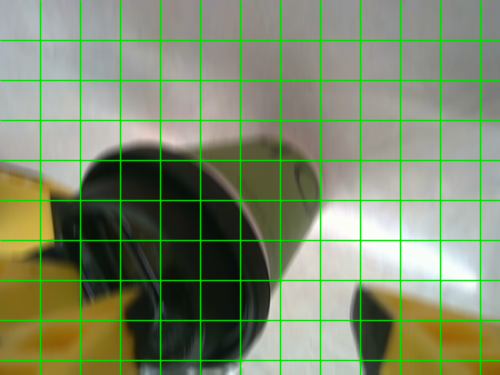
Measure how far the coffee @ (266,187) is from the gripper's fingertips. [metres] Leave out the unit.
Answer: 0.042
